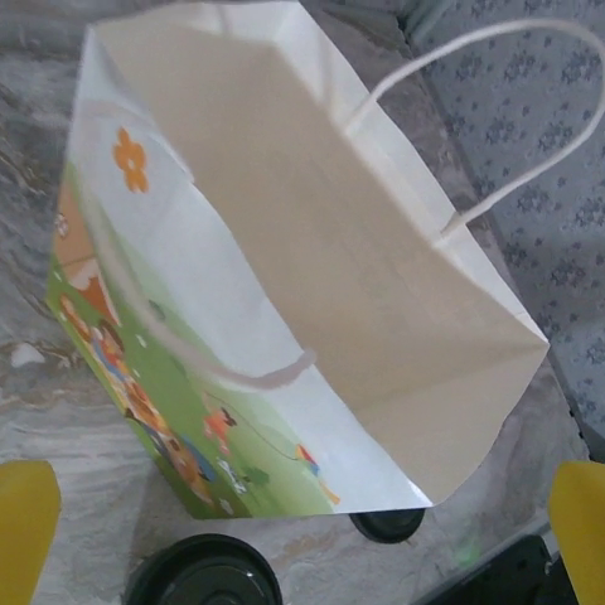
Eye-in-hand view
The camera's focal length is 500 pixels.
gripper advance to level with the bag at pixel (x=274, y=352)	85 mm.
the bag left/right of gripper	Left.
